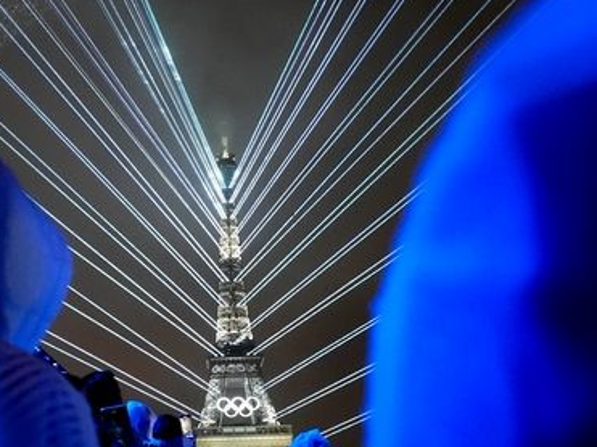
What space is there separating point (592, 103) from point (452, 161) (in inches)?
5.0

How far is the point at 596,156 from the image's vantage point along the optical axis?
2.50ft

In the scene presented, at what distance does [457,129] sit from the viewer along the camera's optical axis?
85 centimetres

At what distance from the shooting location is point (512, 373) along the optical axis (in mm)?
765

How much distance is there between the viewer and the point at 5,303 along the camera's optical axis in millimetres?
2577

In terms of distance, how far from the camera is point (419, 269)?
0.84 meters

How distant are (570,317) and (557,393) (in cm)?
6

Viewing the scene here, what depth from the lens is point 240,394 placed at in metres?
74.5

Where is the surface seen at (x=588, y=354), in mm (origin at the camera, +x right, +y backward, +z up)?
(221, -732, -101)

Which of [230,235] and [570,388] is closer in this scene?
[570,388]

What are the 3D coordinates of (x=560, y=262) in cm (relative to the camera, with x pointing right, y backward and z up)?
(21, -75, -3)

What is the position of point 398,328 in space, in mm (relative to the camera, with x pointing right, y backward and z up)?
(91, -857, -98)

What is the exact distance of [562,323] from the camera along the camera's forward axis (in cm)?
74

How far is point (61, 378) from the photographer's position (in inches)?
97.1

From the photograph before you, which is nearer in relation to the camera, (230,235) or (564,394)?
(564,394)

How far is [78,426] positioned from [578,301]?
75.7 inches

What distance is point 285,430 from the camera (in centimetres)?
7200

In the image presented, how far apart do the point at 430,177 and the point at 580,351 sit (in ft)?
0.72

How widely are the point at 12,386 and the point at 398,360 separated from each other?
5.57 ft

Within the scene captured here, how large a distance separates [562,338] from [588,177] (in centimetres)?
13
